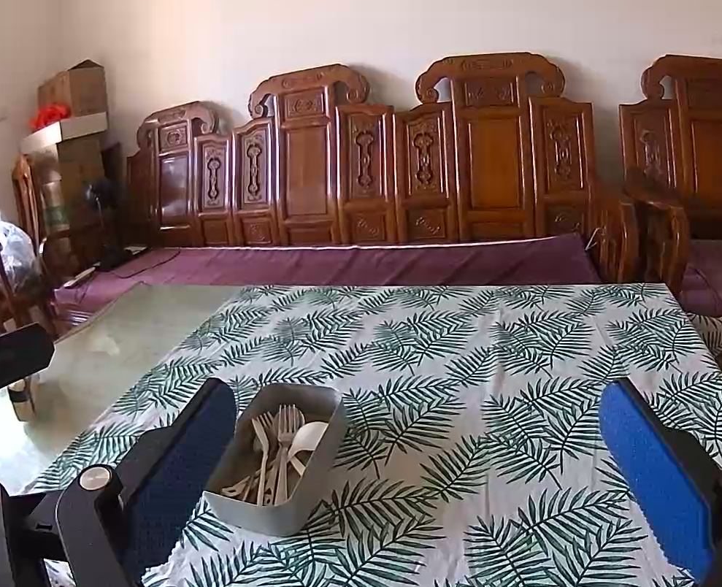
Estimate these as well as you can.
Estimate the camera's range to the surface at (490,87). 1.376 meters
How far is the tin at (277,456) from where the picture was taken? 0.527 meters
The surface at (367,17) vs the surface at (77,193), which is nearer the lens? the surface at (367,17)
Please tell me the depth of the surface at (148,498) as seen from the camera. 0.079 meters
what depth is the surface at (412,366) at 0.691 meters
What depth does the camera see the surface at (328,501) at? 0.469 meters
